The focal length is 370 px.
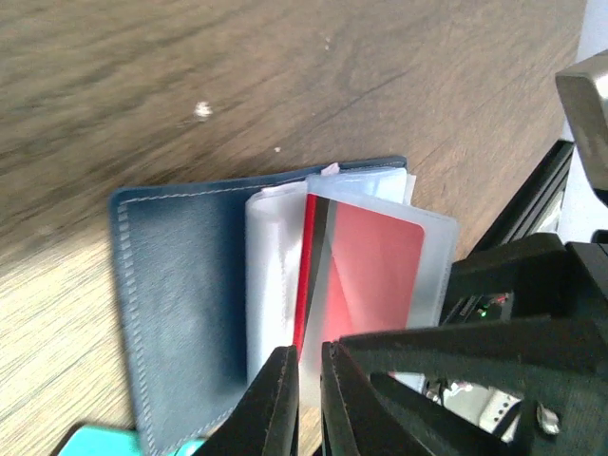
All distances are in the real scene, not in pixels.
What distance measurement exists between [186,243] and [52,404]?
0.207ft

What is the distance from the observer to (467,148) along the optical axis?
0.273 meters

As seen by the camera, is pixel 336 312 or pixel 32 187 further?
pixel 336 312

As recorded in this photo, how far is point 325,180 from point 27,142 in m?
0.101

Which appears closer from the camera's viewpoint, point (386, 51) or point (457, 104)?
point (386, 51)

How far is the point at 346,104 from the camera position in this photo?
167 millimetres

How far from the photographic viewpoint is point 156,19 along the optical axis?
4.05 inches

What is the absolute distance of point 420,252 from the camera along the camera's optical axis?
0.132 metres

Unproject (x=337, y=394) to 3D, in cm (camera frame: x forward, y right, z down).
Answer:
(6.8, 0.6, 3.0)

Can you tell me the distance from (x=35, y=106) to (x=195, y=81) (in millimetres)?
44

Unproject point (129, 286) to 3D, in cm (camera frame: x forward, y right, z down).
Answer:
(11.8, -5.7, 1.8)

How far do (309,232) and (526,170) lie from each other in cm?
33.7

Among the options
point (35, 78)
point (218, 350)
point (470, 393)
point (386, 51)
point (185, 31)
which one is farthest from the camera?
point (470, 393)

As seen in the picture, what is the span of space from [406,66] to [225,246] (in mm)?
132

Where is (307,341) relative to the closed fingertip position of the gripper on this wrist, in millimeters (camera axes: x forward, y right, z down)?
(77, -1, 16)

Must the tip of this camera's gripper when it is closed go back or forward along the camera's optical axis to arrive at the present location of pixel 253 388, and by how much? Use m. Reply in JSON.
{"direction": "back", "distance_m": 0.026}

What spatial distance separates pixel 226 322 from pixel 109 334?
1.71 inches

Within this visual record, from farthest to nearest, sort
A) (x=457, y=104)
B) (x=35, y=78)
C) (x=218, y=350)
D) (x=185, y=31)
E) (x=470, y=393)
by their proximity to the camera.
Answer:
(x=470, y=393) → (x=457, y=104) → (x=218, y=350) → (x=185, y=31) → (x=35, y=78)

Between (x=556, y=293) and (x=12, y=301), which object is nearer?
(x=12, y=301)

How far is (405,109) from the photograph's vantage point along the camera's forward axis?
0.201 m

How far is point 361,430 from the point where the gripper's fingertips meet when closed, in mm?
41

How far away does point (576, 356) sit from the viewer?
0.084 m

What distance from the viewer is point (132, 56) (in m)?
0.101

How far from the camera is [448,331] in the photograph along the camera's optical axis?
108 millimetres

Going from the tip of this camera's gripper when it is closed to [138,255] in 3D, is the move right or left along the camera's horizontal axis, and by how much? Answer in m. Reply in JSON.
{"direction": "left", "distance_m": 0.054}

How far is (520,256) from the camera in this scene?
131mm

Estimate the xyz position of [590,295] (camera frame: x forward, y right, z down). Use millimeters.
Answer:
(106, 81, 19)
